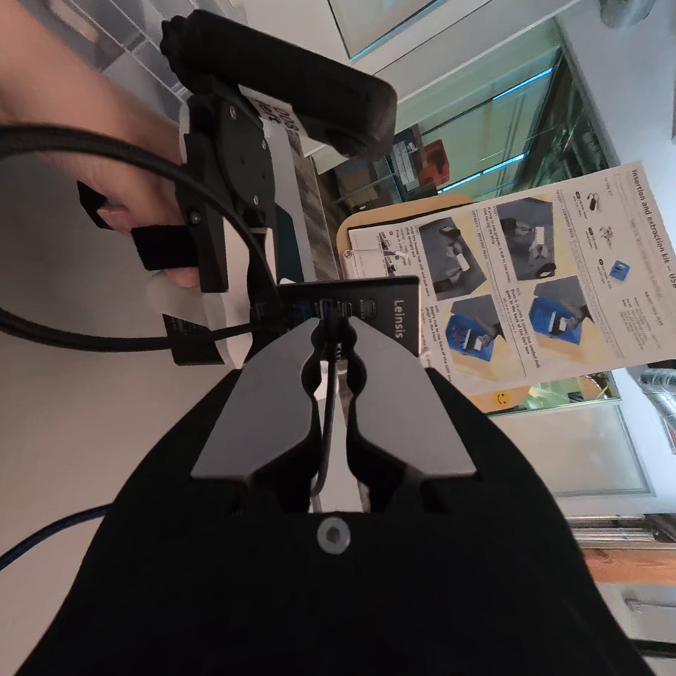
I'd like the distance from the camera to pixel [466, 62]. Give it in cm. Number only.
249.6

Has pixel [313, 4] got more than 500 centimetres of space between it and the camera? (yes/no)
no

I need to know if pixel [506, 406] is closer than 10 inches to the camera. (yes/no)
no

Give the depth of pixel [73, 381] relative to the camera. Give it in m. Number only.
0.206

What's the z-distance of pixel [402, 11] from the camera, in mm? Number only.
2432

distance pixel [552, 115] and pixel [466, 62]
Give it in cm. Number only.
218.6

